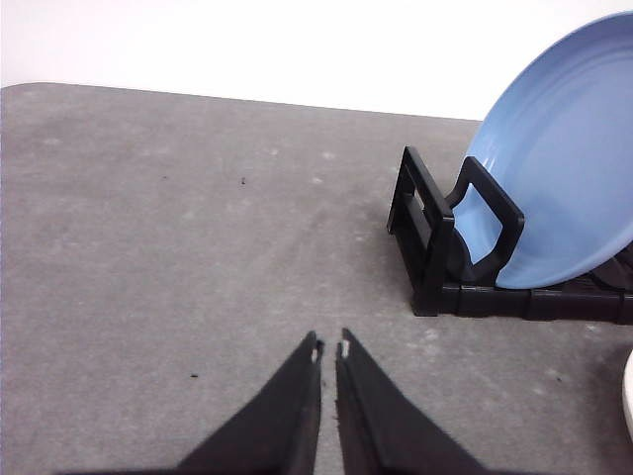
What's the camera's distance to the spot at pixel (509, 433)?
9.6 in

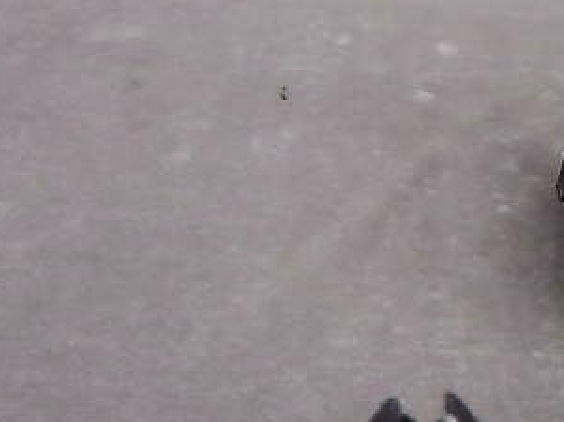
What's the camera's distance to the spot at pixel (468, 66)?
20.3 in

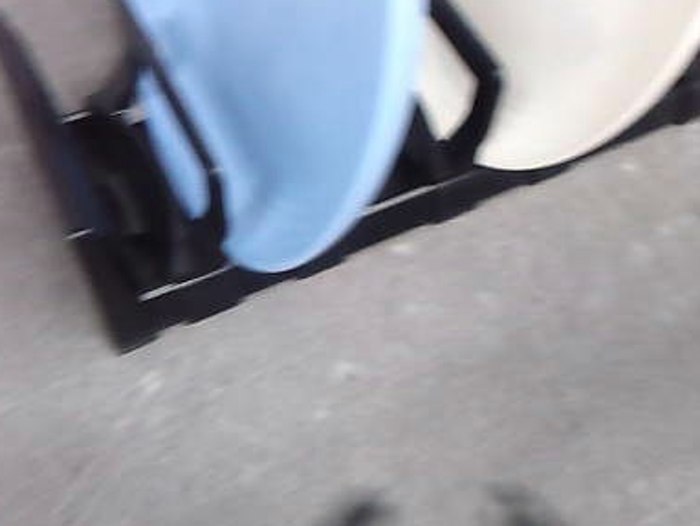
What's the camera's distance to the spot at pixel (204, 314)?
14.3 in

